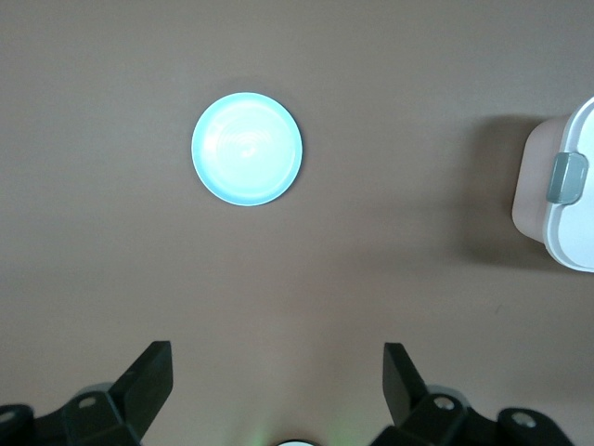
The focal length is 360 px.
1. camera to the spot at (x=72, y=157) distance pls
62.9 cm, roughly.
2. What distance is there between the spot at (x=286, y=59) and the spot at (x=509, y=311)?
About 59.5 cm, straight-line.
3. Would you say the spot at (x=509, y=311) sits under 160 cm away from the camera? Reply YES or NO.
YES
